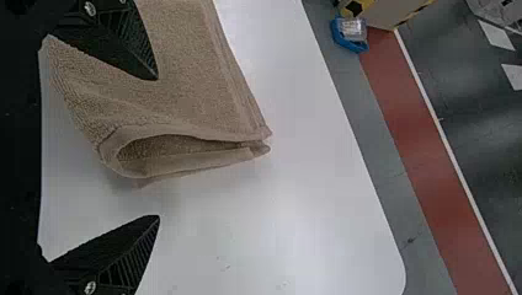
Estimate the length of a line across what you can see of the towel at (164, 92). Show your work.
True span ≈ 18.4 cm
Opposite edges: (79, 127), (235, 63)
Span in pixels = sqrt((235 - 79)^2 + (127 - 63)^2) = 169 px
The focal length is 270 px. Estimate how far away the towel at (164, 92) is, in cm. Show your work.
Depth = focal length * true span / span in pixels = 270 * 18.4 / 169 = 29.4 cm
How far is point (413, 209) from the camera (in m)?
1.869
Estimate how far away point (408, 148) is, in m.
2.112
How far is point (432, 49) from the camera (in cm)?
318.5
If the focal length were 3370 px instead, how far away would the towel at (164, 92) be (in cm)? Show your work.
Depth = focal length * true span / span in pixels = 3370 * 18.4 / 169 = 366.9 cm
